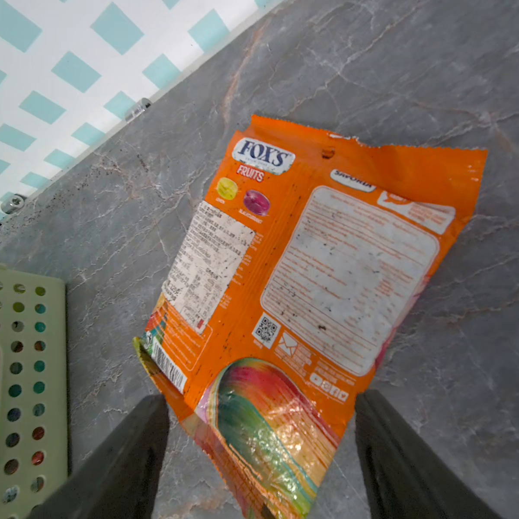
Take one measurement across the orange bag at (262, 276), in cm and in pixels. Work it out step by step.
Real size ≈ 12.6 cm
Edges: (186, 235), (386, 345)
Apparent size = √((386 − 186)² + (345 − 235)²) = 228 px
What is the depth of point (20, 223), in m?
0.360
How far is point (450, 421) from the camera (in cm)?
11.3
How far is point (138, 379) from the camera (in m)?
0.207
